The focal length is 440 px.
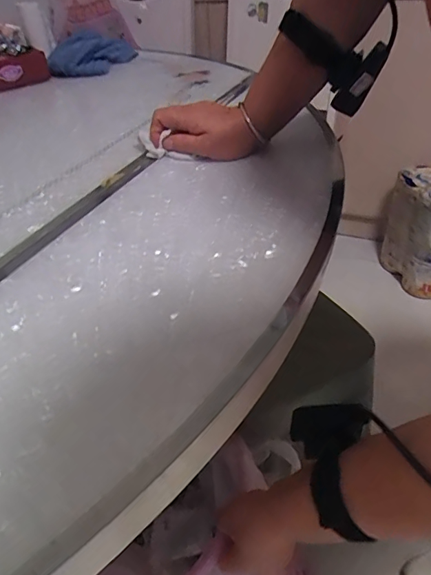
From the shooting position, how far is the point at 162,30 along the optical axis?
59.46 inches

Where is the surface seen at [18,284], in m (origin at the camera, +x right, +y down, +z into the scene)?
(-0.158, -0.002, 0.350)

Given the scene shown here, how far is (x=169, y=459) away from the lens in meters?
0.230

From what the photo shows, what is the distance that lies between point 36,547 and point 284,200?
0.345m

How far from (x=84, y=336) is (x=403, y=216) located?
1.257 meters

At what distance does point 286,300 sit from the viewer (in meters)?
0.317

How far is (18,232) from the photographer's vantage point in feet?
1.355

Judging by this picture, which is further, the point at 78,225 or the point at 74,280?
the point at 78,225

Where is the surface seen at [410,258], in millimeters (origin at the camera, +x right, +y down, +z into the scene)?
(608, -89, 1358)

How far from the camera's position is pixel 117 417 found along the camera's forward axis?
24.9cm

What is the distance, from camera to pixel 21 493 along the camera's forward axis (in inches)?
8.61

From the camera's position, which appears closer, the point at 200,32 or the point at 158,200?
the point at 158,200

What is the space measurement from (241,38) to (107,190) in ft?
3.696

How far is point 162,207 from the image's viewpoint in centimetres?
44.2

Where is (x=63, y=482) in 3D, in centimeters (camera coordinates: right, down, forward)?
(-7.7, 9.9, 22.2)

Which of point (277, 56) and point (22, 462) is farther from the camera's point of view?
point (277, 56)

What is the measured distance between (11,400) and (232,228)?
0.229m

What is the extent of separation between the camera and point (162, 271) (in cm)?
35.3

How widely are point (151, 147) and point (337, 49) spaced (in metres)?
0.230

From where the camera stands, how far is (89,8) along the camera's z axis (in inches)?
50.49

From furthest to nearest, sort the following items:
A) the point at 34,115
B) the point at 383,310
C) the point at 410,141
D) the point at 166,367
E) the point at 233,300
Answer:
the point at 383,310, the point at 410,141, the point at 34,115, the point at 233,300, the point at 166,367

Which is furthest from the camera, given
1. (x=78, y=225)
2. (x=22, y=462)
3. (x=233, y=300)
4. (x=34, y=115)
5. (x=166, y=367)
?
(x=34, y=115)

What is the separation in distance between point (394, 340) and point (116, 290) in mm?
1341
